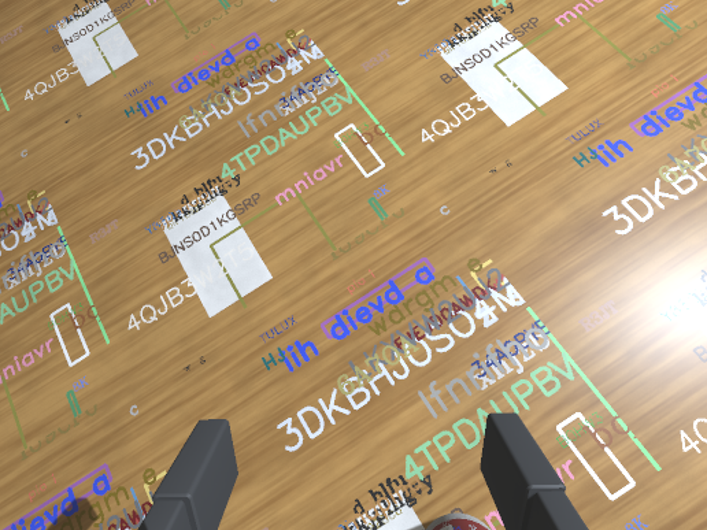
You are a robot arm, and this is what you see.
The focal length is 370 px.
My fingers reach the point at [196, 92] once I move 174 mm left, 155 mm up and 385 mm forward.
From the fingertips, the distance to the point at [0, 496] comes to 401 mm.
